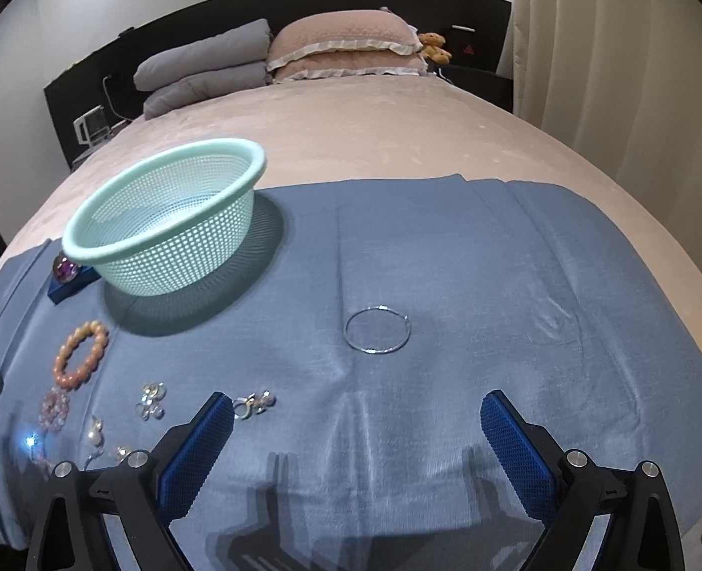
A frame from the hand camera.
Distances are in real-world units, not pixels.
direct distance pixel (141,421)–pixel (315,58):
1.429 m.
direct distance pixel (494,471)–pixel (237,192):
0.245 m.
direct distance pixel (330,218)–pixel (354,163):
0.133 m.
